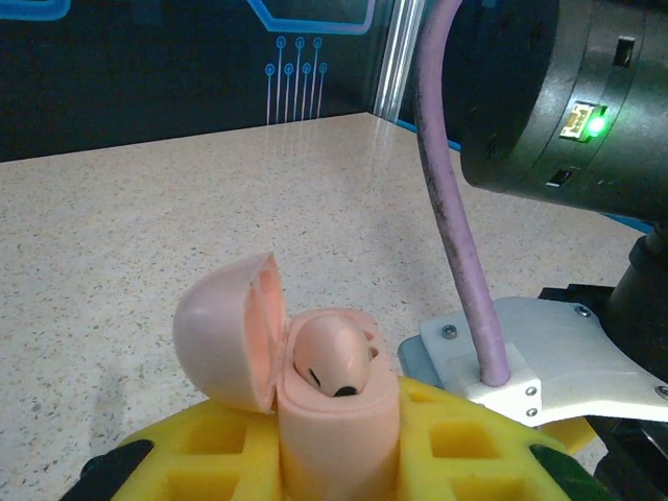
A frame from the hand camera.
Q1. Which way do you tap the lid near (224, 334), right or left in this view, to close the gap between it and the pink earbud near (332, 359)?
A1. right

Q2. To grab the lid near (224, 334) from the side while staying clear of the pink earbud near (332, 359), approach from its left or right side, camera's view?
A2. left

